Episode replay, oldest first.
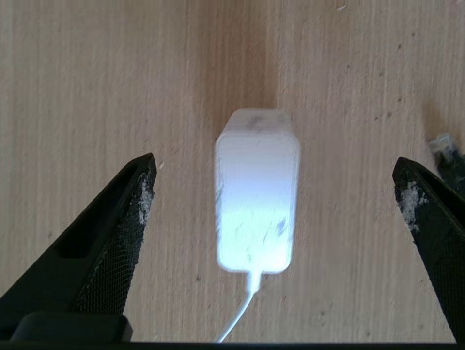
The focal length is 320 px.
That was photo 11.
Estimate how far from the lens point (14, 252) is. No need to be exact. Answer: Approx. 17 centimeters
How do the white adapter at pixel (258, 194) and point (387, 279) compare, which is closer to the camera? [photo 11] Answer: The white adapter at pixel (258, 194)
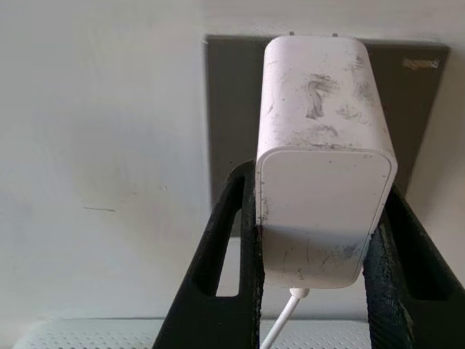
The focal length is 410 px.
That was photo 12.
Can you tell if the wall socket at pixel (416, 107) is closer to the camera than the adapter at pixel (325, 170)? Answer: No
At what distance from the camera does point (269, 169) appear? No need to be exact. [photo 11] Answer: Approx. 10 centimeters
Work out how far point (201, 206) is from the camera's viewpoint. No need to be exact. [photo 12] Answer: Approx. 19 centimeters
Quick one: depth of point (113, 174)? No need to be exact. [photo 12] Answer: Approx. 18 centimeters
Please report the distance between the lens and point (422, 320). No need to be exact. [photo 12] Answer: Approx. 7 centimeters
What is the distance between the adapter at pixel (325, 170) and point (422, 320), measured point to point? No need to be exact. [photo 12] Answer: Approx. 4 centimeters
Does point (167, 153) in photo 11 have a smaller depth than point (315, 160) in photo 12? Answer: No
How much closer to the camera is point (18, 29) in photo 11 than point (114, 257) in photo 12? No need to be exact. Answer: 4 centimeters
